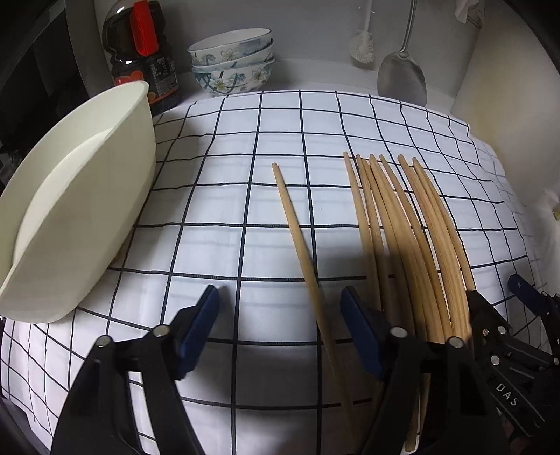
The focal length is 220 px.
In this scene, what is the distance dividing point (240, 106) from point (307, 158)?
0.11 meters

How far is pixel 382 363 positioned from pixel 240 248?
10.7 cm

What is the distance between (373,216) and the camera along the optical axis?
0.493 ft

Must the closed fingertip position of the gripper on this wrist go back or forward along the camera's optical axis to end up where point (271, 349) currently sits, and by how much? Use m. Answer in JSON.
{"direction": "back", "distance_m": 0.024}

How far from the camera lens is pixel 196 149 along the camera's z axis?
0.638 feet

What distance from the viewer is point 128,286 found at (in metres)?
0.12

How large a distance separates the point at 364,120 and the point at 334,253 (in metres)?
0.18

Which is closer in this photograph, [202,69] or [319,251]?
[319,251]

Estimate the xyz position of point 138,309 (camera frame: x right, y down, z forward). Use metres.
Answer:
(-0.093, 0.049, 0.113)

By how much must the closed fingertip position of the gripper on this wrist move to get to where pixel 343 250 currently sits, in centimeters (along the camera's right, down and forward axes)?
(4.2, -2.4, 0.9)

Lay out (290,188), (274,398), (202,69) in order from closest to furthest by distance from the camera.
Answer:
(274,398) → (290,188) → (202,69)

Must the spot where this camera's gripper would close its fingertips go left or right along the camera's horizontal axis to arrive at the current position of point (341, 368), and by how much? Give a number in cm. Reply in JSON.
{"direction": "right", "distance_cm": 3.5}

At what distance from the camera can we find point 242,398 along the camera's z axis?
0.297 feet

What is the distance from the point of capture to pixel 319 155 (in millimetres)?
188

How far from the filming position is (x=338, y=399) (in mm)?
90

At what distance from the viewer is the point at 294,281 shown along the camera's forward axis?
12.8cm

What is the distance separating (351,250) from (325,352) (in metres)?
0.07

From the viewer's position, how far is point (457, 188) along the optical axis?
0.17 m

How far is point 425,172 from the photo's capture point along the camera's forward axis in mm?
185

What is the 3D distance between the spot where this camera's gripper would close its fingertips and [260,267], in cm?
1.8

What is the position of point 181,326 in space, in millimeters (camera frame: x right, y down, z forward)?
(-40, 38, 76)

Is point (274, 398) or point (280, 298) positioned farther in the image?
point (280, 298)

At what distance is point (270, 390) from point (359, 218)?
0.419ft

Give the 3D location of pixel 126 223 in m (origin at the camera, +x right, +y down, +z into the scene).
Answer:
(-0.110, -0.008, 0.126)

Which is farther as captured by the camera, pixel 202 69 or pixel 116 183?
pixel 202 69

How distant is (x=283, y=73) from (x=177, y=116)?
7.78 inches

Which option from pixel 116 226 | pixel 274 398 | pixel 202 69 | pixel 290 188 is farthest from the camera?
pixel 202 69
